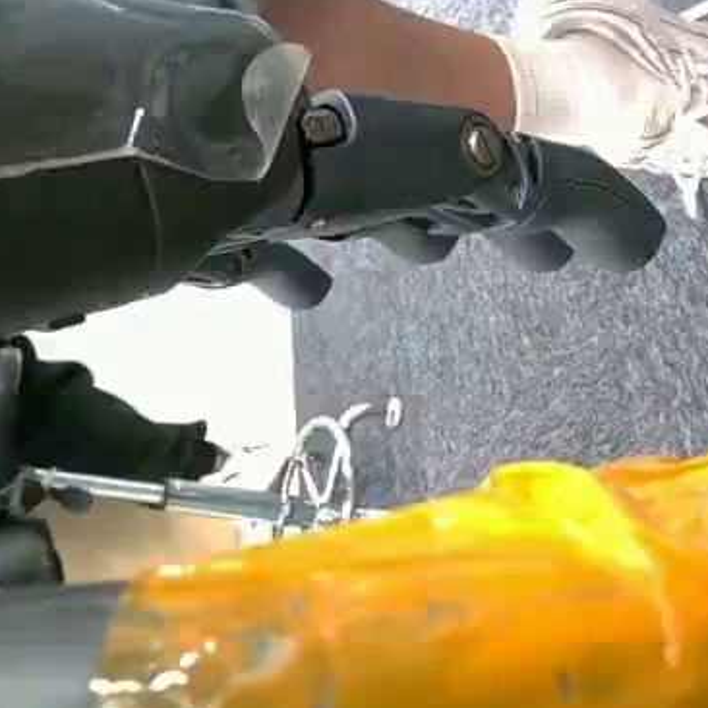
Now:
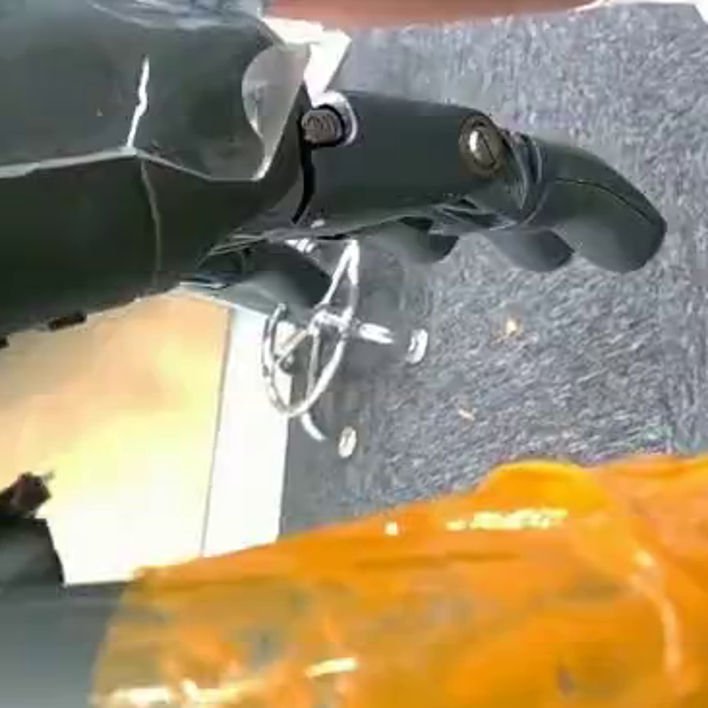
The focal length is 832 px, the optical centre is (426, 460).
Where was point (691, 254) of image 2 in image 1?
[651, 372]
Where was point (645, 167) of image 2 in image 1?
[592, 311]
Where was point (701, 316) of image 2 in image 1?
[673, 423]
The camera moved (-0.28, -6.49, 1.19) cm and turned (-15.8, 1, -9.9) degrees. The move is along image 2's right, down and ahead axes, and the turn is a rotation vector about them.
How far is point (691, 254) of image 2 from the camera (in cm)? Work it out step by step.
Match in image 1: (651, 372)
Lens distortion: small
Without the rotation = (651, 372) rotated by (15.8, -1, 9.9) degrees = (682, 172)
Parallax in y = 172 - 254 = -82 px
Pixels from centre = 172 - 460 = -288 px
Depth = (focal length · move down - pixels from centre · move ahead) / parallax = (832 · (-6.49) - (-288) · 1.19) / (-82) = (-5399.68 - (-342.72)) / (-82) = -5056.96 / (-82) = 61.7 cm
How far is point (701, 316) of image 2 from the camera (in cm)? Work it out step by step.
Match in image 1: (673, 423)
Lens distortion: small
Without the rotation = (673, 423) rotated by (15.8, -1, 9.9) degrees = (691, 231)
Parallax in y = 231 - 316 = -85 px
Pixels from centre = 231 - 460 = -229 px
Depth = (focal length · move down - pixels from centre · move ahead) / parallax = (832 · (-6.49) - (-229) · 1.19) / (-85) = (-5399.68 - (-272.51)) / (-85) = -5127.17 / (-85) = 60.3 cm
